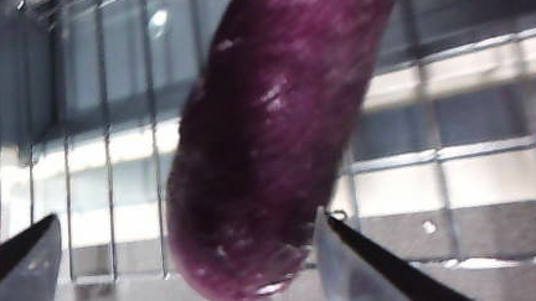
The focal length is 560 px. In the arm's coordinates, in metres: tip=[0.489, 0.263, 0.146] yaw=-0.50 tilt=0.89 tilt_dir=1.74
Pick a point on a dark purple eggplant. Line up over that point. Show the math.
Dark purple eggplant: pixel (276, 97)
Spot straight below the gripper: (193, 227)
Offset right in the image ≈ 0.026 m
Offset up in the image ≈ 0.027 m
Image right, in the arm's axes = (cos(yaw), sin(yaw)) = (cos(-0.50), sin(-0.50)) = (0.878, -0.479)
Image up, in the arm's axes = (-sin(yaw), cos(yaw)) = (0.479, 0.878)
Move = offset right · image right + offset up · image up = 0.026 · (0.878, -0.479) + 0.027 · (0.479, 0.878) = (0.036, 0.011) m
Target = tip + move = (0.489, 0.263) + (0.036, 0.011) = (0.525, 0.274) m
Length of the move = √(0.036² + 0.011²) = 0.038 m
Lined up before moving (within 0.02 m)? 0.038 ≥ 0.02, so no
